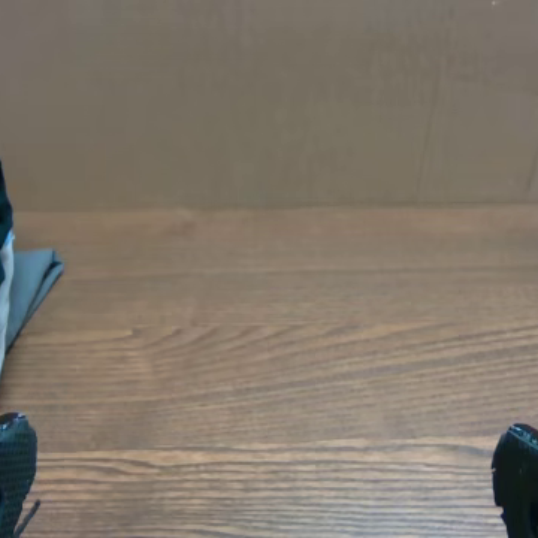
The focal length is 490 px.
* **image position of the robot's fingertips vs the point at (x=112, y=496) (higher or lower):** higher
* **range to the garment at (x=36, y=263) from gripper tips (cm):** 40.0
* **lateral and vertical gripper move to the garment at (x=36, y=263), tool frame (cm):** left by 21.0, then down by 11.4
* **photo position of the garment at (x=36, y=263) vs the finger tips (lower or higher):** higher
